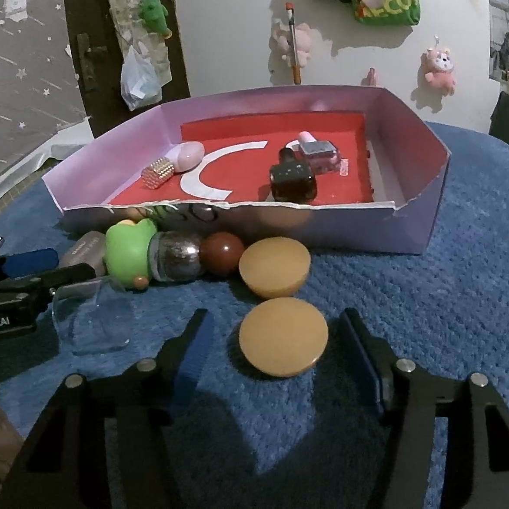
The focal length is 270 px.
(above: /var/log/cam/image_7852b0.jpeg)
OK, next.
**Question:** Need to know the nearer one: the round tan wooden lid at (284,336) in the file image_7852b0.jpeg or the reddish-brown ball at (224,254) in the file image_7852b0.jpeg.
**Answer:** round tan wooden lid

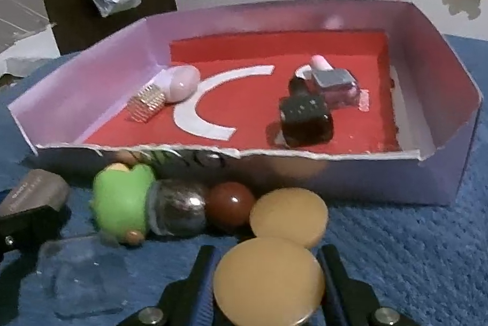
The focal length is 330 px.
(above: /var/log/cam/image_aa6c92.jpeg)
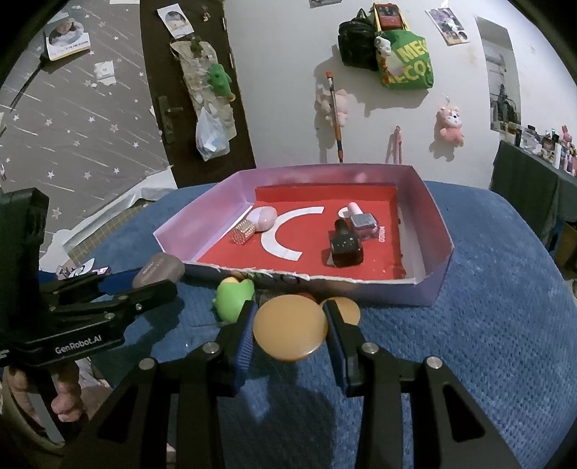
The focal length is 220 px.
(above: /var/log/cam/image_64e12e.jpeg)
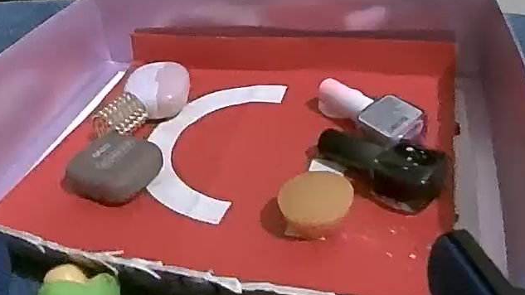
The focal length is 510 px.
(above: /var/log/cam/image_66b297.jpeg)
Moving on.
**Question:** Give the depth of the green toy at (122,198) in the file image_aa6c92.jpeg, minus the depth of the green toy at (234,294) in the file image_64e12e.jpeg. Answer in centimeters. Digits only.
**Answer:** -2.8

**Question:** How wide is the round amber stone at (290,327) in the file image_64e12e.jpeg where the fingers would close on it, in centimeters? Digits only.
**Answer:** 3.7

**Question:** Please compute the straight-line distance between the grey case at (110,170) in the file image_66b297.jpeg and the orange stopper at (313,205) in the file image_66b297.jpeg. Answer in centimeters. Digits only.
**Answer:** 11.6

